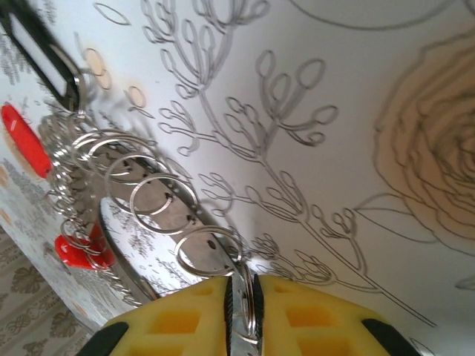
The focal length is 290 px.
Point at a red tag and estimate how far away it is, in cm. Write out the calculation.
Pixel: (24, 136)
Opposite edges: (3, 106), (47, 172)
Size in pixels = √((47 − 3)² + (172 − 106)²) = 79 px
Physical size ≈ 4.8 cm
Distance = focal length × physical size ÷ size in pixels = 290 × 4.8 ÷ 79 = 17.6 cm
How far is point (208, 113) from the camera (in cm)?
7.6
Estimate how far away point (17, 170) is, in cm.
24.1
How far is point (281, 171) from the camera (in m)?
0.07
